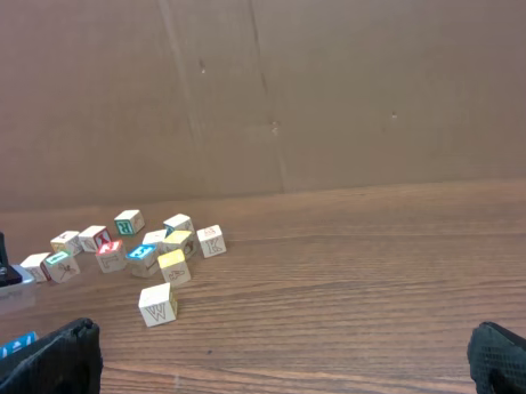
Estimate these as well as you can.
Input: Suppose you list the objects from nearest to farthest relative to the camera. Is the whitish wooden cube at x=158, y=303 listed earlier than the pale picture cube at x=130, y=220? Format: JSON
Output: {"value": "yes"}
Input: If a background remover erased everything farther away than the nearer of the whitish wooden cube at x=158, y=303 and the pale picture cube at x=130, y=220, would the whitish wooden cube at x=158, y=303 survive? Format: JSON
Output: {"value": "yes"}
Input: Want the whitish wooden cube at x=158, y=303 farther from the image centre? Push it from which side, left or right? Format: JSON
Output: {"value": "right"}
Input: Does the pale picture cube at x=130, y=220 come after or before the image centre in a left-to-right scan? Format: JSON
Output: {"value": "before"}
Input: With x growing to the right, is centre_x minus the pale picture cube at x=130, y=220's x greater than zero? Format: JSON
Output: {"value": "yes"}
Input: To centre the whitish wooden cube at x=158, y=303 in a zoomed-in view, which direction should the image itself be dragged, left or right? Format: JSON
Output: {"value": "right"}
